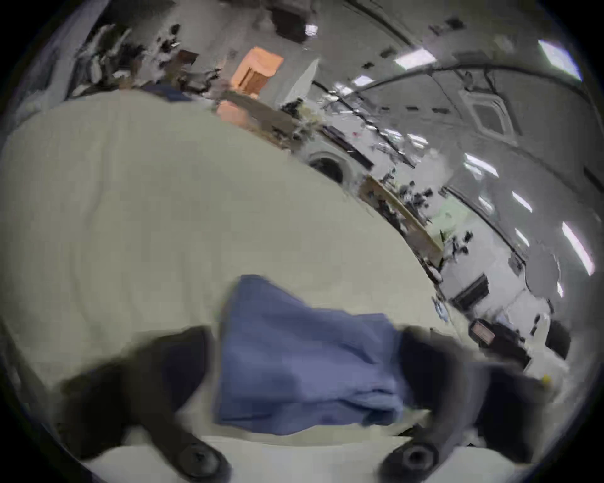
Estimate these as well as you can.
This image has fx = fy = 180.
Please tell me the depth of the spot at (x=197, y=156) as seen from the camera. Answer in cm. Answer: About 37.1 cm.
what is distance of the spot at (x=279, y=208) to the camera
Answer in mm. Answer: Somewhere near 425 mm.
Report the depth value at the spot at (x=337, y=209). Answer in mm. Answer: It's about 730 mm away.
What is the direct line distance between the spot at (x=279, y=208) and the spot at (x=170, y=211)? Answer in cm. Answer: Somewhere around 25.4 cm.
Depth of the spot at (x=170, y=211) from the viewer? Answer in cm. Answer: Approximately 21.5 cm.
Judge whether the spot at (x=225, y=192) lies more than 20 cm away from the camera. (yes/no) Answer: Yes.
